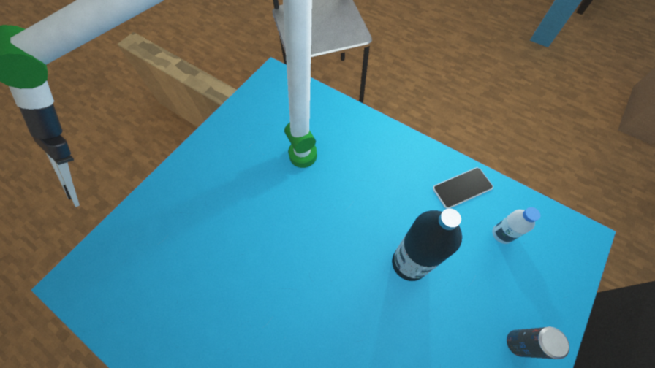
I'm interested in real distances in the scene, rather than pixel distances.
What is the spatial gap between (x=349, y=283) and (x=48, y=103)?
2.169ft

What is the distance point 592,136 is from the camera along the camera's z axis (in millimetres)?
1894

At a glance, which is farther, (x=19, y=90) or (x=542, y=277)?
(x=542, y=277)

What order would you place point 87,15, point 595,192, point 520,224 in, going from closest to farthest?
point 87,15
point 520,224
point 595,192

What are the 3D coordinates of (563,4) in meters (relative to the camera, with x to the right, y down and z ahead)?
(1.423, -1.083, 1.976)

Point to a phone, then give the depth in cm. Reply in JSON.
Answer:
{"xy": [462, 188], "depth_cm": 86.8}

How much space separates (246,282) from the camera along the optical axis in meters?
0.779

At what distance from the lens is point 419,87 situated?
208.1 centimetres

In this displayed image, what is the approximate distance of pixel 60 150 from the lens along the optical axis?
0.539 m

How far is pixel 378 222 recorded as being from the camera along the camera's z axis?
2.753 ft

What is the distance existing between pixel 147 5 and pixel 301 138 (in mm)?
421

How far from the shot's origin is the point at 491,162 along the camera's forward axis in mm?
1831

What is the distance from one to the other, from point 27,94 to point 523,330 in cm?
96.6

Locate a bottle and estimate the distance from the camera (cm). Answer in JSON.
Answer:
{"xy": [428, 244], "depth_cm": 55.7}

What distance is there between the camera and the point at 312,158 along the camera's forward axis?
89.0 centimetres

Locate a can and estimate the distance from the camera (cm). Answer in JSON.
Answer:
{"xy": [538, 343], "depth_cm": 59.7}

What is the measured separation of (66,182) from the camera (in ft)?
1.958

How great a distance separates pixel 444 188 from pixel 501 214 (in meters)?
0.155

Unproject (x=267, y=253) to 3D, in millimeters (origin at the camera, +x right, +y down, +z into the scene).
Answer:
(-149, 173, 809)

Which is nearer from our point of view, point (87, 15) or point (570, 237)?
point (87, 15)
